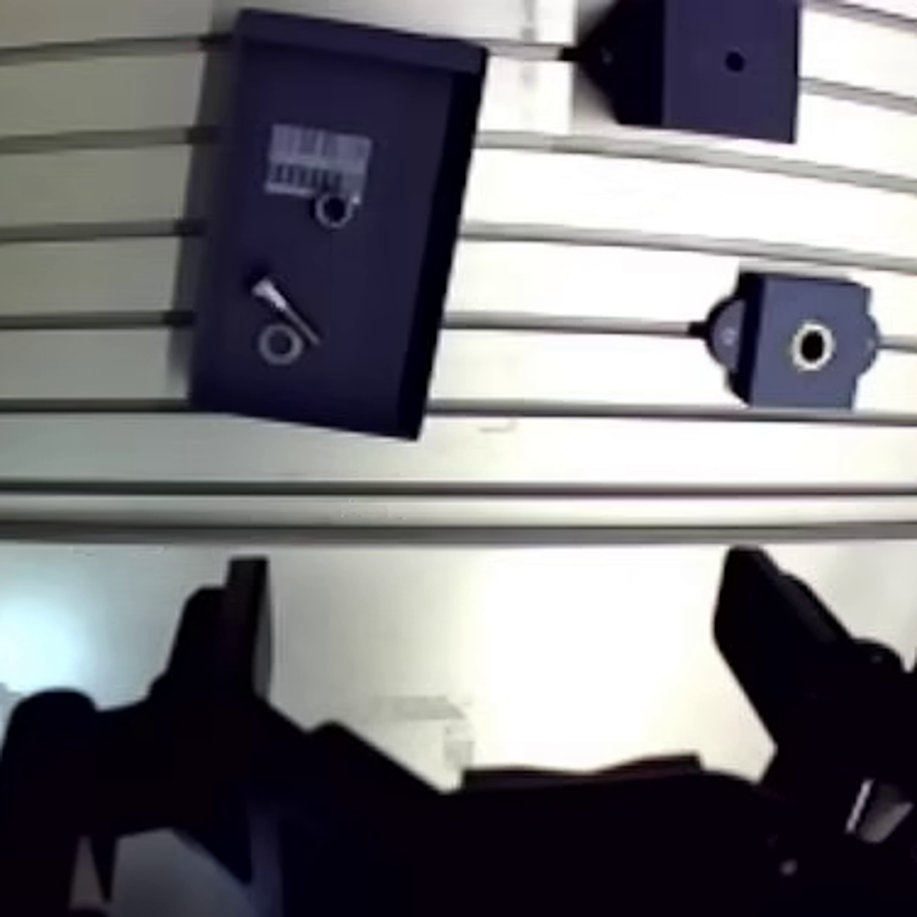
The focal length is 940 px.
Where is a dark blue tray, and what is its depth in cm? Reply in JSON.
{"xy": [391, 267], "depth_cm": 48.8}
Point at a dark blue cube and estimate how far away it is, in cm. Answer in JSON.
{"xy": [698, 64], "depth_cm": 38.8}
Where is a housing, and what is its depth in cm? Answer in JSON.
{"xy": [803, 345], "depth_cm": 49.2}
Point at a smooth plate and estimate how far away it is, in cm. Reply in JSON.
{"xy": [37, 637], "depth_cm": 56.3}
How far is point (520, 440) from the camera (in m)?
0.530
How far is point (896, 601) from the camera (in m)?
0.562
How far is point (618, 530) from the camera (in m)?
0.551
